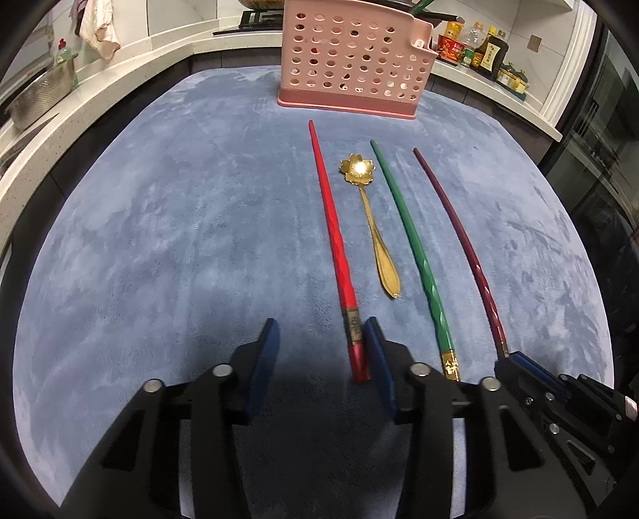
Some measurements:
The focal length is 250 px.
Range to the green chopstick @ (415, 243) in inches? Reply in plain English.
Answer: Roughly 6.3 inches from the viewpoint.
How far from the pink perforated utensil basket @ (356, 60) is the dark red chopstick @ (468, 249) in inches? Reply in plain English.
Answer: approx 8.9 inches
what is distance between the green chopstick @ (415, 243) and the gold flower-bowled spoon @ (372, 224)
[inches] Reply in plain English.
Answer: I'd say 1.3 inches.
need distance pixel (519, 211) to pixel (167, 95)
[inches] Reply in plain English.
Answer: It's about 20.3 inches.
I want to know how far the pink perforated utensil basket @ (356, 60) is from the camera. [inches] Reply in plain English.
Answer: The depth is 8.0 inches.
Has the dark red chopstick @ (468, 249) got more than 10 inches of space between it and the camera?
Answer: No.
